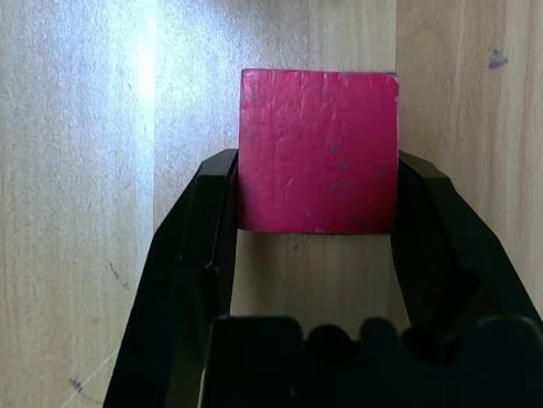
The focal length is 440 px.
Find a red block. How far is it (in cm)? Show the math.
Pixel: (317, 150)
Endpoints: (315, 233), (321, 71)
Size in pixels = √((321 - 315)² + (233 - 71)²) = 162 px
Real size ≈ 4.3 cm
Depth = focal length × real size / size in pixels = 440 × 4.3 / 162 = 11.7 cm
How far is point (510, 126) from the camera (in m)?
0.150
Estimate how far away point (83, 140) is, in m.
0.145
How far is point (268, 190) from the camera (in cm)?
11.3
